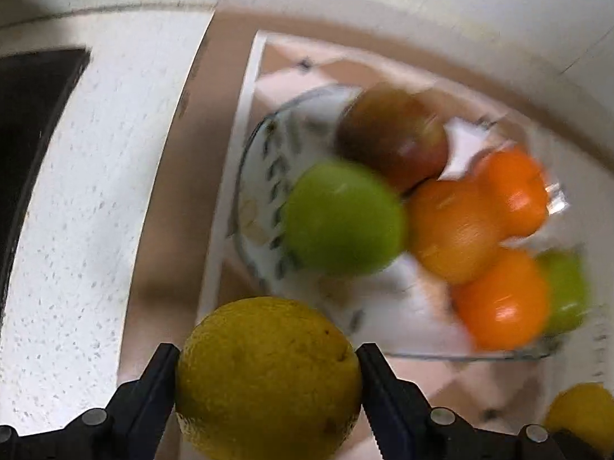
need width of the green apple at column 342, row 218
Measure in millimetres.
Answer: 56
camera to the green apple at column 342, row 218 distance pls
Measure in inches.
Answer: 5.6
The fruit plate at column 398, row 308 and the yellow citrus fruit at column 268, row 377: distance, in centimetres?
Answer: 12.6
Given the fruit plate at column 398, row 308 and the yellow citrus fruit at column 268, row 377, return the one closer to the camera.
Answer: yellow citrus fruit
